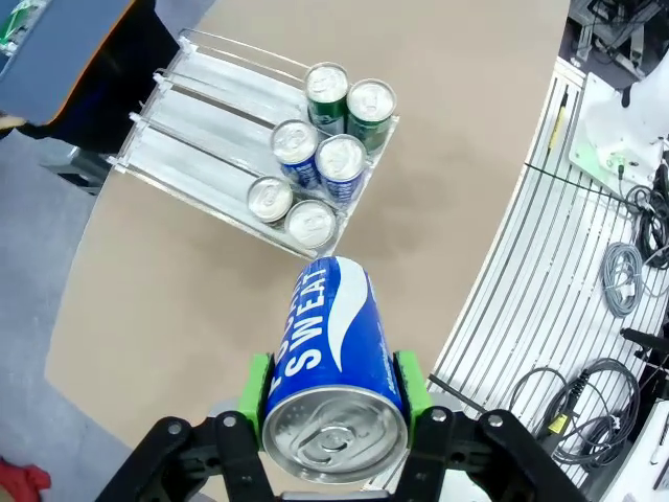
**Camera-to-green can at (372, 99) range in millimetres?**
385 millimetres

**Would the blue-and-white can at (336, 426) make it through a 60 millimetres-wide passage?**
yes

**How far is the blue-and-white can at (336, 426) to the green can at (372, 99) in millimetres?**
354 millimetres

